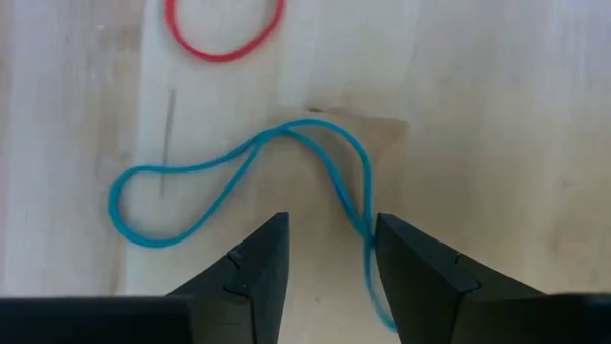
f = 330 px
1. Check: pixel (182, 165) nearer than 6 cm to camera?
nope
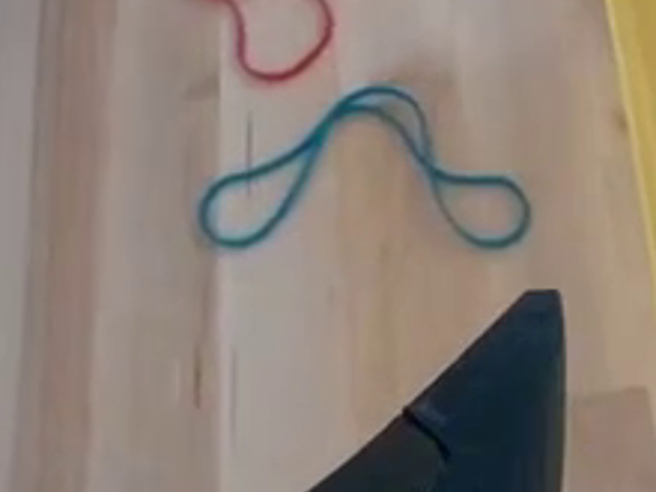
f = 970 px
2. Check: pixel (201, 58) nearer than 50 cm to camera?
yep
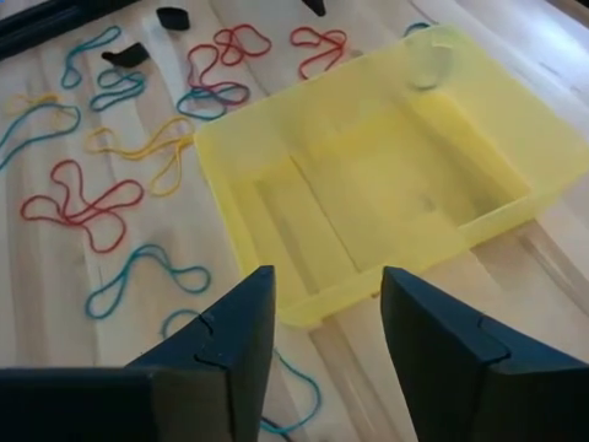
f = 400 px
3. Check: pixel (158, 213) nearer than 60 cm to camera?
yep
